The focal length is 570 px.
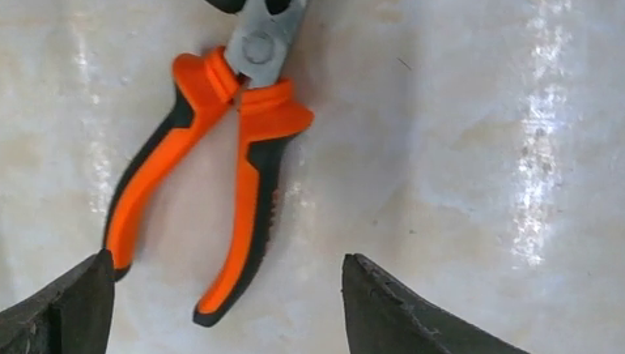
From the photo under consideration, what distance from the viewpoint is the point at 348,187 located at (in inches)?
7.72

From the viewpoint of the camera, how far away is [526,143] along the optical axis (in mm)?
183

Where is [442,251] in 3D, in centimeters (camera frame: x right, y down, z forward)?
(4.3, 2.5, 19.8)

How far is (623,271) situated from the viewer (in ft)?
0.628

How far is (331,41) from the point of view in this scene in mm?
181

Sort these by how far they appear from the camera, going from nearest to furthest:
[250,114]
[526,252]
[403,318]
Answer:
[403,318] < [250,114] < [526,252]

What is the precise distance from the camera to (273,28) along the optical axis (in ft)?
0.539

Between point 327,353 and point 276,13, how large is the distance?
128 mm

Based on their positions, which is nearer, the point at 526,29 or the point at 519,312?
the point at 526,29

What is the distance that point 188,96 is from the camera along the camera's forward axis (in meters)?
0.168

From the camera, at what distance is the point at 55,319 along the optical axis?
9.4cm

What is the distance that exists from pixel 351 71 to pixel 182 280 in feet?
0.339

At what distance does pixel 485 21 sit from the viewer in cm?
17.4

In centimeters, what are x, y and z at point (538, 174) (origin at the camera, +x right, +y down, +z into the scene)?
(6.9, -0.1, 18.6)

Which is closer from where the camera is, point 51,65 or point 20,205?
point 51,65

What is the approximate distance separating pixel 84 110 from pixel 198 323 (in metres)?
0.090

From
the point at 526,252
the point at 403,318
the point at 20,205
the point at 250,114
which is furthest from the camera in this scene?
the point at 20,205

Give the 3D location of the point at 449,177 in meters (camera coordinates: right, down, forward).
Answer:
(0.043, 0.000, 0.190)

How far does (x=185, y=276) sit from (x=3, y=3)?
0.122 meters

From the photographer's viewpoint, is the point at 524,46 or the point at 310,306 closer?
the point at 524,46

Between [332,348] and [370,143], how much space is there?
8.2 centimetres

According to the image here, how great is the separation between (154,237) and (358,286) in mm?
110

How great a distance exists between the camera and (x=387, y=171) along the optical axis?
19.2cm
